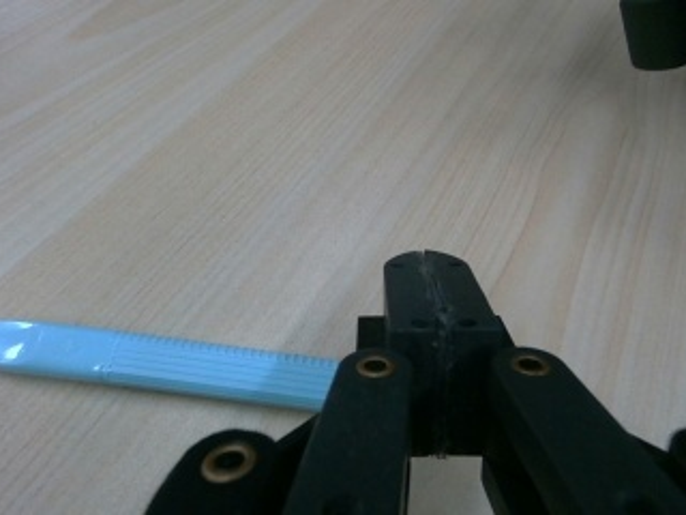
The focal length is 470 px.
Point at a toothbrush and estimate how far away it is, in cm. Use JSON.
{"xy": [56, 350], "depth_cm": 10.7}
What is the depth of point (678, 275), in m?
0.147
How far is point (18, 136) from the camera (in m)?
0.150
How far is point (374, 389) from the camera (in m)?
0.063
